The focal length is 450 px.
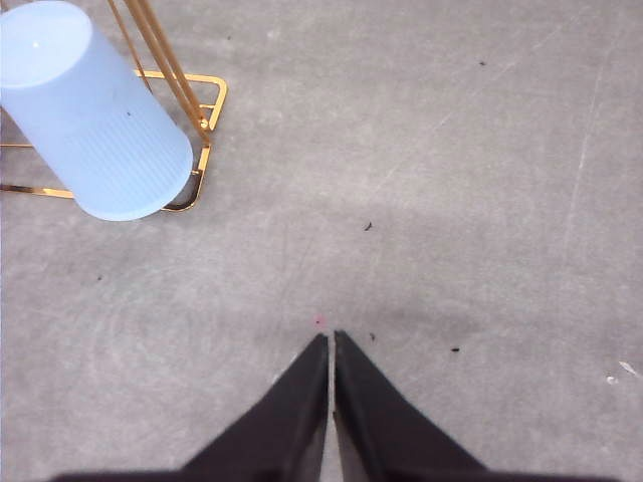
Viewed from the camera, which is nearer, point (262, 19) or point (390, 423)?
point (390, 423)

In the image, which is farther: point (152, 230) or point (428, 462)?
point (152, 230)

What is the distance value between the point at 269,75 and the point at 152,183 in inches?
6.55

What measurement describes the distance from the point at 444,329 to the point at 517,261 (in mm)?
72

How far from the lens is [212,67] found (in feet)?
1.32

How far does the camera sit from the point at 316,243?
1.078 ft

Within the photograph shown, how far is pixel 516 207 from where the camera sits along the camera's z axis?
13.10 inches

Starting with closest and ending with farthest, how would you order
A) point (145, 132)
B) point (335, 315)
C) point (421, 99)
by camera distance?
point (145, 132) → point (335, 315) → point (421, 99)

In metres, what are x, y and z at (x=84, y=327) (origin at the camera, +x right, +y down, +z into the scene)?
(-0.167, 0.060, 0.310)

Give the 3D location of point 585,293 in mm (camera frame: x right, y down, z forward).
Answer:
(170, 36, 304)

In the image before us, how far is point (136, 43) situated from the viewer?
0.42 meters

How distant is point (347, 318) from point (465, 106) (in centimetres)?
20.1

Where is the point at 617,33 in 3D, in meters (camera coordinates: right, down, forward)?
(0.251, -0.181, 0.397)

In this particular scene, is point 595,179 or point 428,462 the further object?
point 595,179

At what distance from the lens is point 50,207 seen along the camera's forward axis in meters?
0.35

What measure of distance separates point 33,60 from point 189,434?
0.22 metres

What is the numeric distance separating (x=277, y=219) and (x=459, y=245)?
0.438ft

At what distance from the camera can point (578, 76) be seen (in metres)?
0.38

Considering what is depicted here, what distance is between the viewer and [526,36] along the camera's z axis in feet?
1.31

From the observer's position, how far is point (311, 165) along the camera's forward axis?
35.7cm

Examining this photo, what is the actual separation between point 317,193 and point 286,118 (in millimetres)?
76

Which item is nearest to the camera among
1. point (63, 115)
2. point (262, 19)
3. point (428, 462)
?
point (428, 462)

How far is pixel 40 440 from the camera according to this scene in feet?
0.92
